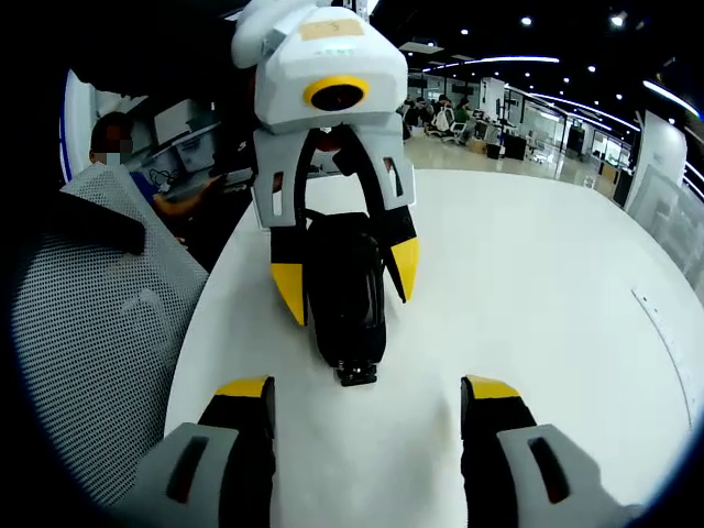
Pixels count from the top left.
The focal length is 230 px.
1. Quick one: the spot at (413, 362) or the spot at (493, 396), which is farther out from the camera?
The spot at (413, 362)
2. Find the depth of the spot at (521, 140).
Around 3207 mm
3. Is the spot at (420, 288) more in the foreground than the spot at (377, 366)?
No
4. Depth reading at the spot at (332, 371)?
Around 151 mm
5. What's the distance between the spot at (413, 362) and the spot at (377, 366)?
Around 25 mm
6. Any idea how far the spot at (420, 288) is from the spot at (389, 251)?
Around 68 mm
